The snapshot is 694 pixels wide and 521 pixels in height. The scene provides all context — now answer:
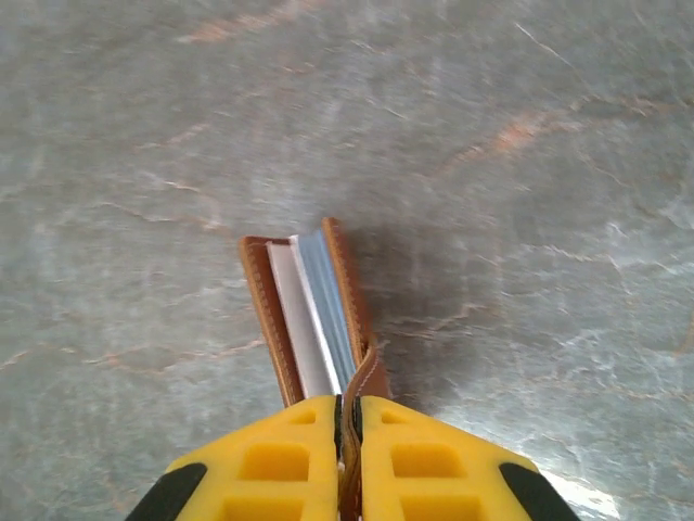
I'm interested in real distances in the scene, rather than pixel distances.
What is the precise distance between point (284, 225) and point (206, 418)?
0.413ft

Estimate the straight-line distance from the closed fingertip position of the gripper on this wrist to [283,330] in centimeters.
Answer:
5.0

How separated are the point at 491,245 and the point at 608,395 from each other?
0.07m

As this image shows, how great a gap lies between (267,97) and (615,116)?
0.15m

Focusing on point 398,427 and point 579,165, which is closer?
point 398,427

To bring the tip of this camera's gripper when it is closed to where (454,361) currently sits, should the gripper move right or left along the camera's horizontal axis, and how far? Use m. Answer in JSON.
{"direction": "right", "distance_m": 0.045}

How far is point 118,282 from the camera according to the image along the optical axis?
0.27m

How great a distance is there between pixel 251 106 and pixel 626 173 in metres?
0.17

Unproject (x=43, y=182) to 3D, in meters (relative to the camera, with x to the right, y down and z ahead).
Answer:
(-0.210, -0.051, 0.287)

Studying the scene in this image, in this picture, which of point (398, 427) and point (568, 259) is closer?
point (398, 427)

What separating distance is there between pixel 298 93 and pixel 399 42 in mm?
53

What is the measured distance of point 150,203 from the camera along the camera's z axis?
250 millimetres

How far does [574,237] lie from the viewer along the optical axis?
165 millimetres

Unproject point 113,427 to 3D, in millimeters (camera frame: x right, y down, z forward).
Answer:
(-159, 113, 280)

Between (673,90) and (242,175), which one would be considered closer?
(673,90)

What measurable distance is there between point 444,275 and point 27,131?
299mm

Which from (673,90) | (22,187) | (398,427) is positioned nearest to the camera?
(398,427)

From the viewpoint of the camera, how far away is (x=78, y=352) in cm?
28.7

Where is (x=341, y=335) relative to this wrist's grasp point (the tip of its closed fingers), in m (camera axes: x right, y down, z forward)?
(-0.004, -0.010, 0.044)

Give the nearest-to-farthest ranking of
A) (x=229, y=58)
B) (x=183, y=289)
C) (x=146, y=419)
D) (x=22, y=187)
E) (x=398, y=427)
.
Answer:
(x=398, y=427), (x=229, y=58), (x=183, y=289), (x=146, y=419), (x=22, y=187)

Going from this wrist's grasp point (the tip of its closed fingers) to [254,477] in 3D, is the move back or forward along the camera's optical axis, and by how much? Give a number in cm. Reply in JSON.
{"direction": "back", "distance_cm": 2.4}

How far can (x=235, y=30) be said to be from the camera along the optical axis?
21.8 cm

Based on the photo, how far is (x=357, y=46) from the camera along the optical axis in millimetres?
193

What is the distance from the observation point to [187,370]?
0.25 metres

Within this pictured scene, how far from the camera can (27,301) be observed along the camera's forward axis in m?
0.30

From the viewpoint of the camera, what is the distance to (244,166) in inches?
8.75

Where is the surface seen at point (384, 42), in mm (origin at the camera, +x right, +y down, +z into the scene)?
(15, -96, 188)
